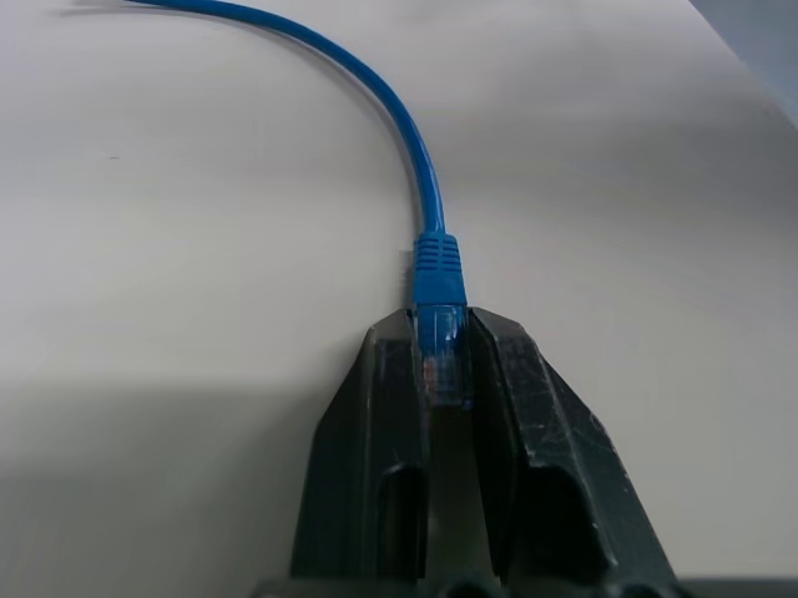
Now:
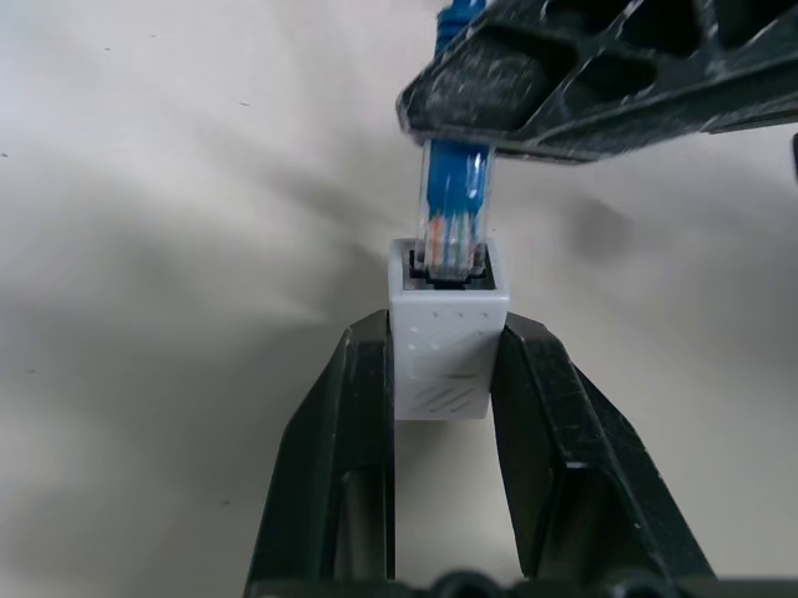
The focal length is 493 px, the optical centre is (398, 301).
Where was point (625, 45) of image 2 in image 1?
out of view
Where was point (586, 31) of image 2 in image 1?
moved
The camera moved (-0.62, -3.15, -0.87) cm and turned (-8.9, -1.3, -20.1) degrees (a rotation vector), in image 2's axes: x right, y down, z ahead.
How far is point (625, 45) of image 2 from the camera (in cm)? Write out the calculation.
In image 1: out of view, so can't triangulate
Estimated depth ≈ 6.3 cm
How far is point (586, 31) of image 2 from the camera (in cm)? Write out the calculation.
In image 1: it moved, so can't triangulate
Estimated depth ≈ 6.3 cm
